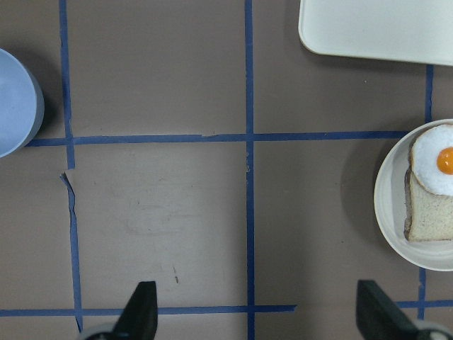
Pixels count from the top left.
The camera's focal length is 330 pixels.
The sideways direction that takes the gripper away from the bread @ 428,222 is left.
In image coordinates, the gripper lies on the following side of the plate @ 429,255: left.
